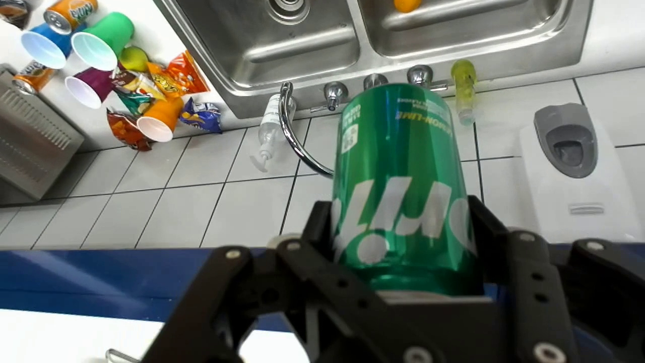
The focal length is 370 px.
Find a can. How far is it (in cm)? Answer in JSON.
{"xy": [398, 150], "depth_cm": 13.8}
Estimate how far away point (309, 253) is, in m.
0.117
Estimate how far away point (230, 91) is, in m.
0.965
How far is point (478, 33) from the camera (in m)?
0.781
